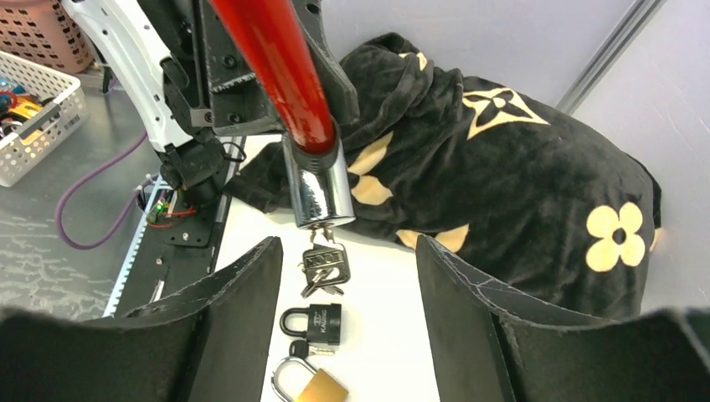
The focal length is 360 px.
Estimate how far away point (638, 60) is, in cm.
67.9
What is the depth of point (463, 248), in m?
0.56
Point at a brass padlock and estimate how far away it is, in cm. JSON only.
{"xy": [326, 384], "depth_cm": 47.8}
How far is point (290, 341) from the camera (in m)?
0.52
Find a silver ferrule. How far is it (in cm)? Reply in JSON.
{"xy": [321, 201], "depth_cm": 13.7}
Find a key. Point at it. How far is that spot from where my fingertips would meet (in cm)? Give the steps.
Where the fingertips would meet: at (349, 243), depth ≈ 15.0 cm
Key: at (301, 349), depth ≈ 50.8 cm
Ahead = object depth − fingertip depth = 50.8 − 15.0 = 35.8 cm
Right of the fingertips ≈ -7.1 cm
Down from the fingertips ≈ 19.1 cm
Total distance = √(ahead² + right² + down²) = √(35.8² + (-7.1)² + 19.1²) = 41.2 cm
